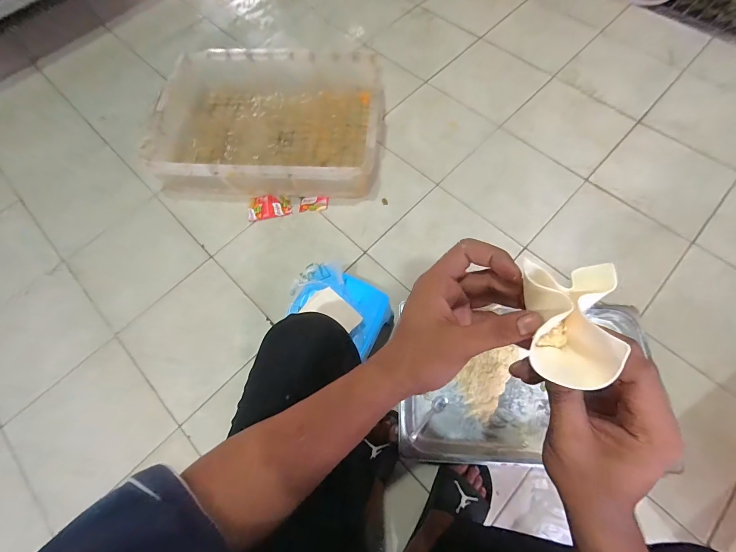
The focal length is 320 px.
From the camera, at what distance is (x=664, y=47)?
1149 millimetres

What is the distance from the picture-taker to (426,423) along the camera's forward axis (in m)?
0.711

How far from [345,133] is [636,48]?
109.0cm

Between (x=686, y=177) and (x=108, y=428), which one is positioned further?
(x=686, y=177)

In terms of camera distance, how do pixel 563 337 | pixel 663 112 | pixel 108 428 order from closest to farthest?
pixel 563 337 → pixel 108 428 → pixel 663 112

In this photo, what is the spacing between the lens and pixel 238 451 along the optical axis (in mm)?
292

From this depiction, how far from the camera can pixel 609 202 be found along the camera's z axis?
2.993 feet

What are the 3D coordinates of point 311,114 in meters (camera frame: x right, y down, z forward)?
(-0.189, -0.543, 1.090)

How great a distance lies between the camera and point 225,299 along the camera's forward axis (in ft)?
2.795

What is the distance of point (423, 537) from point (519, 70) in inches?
54.04

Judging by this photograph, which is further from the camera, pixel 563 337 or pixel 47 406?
pixel 47 406

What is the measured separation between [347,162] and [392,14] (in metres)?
0.798

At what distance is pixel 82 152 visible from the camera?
1.066m

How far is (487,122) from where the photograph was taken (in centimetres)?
102.5

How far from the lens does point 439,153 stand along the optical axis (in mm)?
1012

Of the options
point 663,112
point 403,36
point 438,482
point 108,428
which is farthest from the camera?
point 403,36

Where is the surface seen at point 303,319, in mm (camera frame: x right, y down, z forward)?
(-85, 56, 422)

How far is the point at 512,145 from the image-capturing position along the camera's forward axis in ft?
3.238

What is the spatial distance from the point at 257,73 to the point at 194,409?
1.059 meters

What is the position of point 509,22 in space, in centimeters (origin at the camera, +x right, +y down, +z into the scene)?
(54.0, -96.6, 123.5)

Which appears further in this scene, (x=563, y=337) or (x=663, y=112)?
(x=663, y=112)

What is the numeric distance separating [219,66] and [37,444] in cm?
120.6

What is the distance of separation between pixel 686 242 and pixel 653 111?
489 mm
